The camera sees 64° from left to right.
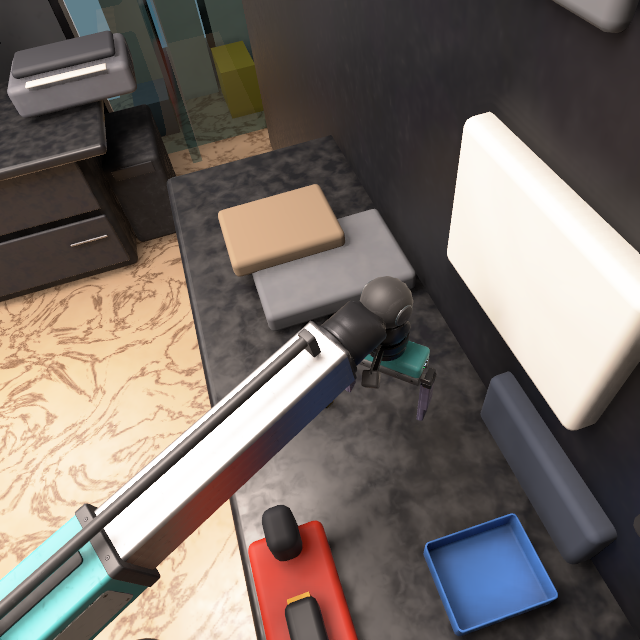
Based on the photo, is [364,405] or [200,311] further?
[200,311]

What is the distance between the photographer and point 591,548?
2.432 feet

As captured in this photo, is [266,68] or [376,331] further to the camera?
[266,68]

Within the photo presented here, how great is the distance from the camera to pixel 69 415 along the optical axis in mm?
2183

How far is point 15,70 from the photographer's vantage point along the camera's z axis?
84.15 inches

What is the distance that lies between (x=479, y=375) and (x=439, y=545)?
0.352 meters

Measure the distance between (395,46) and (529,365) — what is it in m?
0.642

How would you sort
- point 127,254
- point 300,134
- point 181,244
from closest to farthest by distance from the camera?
point 181,244, point 300,134, point 127,254

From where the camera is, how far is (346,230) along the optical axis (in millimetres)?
1267

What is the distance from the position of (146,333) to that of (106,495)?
773 mm

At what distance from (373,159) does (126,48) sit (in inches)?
65.47

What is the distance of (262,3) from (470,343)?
1.818 meters

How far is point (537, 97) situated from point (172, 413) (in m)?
1.886

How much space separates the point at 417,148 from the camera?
100.1 cm

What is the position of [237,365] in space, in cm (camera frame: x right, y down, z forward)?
(-18.3, 10.1, 112.4)

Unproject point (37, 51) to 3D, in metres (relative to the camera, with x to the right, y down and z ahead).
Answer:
(-1.241, -1.179, 2.230)

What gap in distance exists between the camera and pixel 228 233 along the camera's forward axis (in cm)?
124.5

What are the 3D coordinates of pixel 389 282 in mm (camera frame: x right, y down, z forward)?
(94, -51, 685)

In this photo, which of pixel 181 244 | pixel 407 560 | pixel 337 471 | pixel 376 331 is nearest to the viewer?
pixel 376 331

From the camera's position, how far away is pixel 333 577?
2.584 ft

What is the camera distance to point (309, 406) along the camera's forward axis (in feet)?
2.112

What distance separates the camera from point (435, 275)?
111.5cm

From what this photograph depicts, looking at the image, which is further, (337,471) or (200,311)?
(200,311)
